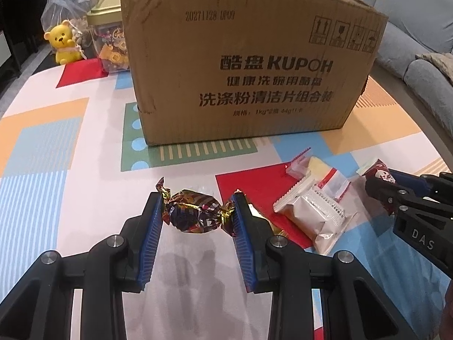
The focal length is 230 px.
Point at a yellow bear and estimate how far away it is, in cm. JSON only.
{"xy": [60, 36], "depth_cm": 33.7}
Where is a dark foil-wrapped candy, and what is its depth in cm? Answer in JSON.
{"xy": [194, 212], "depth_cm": 10.1}
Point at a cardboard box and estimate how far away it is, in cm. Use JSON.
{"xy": [232, 53], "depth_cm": 15.6}
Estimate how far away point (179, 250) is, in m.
0.155
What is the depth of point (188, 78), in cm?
16.9
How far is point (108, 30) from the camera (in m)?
0.280
